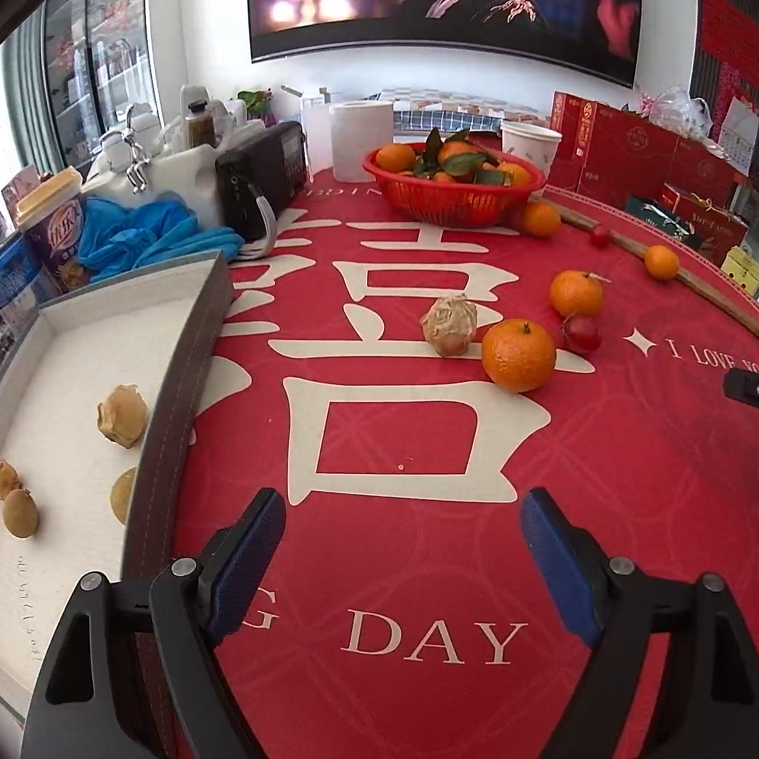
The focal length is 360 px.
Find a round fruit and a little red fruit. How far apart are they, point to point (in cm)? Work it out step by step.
Round fruit: at (519, 351), depth ≈ 15.4 cm
Little red fruit: at (600, 235), depth ≈ 27.1 cm
Gap in the image plane ≈ 18.6 cm
Depth gap = 27.1 − 15.4 = 11.7 cm
Total distance = √(gap in the image plane² + depth gap²) = √(18.6² + 11.7²) = 22.0 cm
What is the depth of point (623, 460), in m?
0.149
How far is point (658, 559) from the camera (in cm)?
11.7
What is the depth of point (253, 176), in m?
0.231
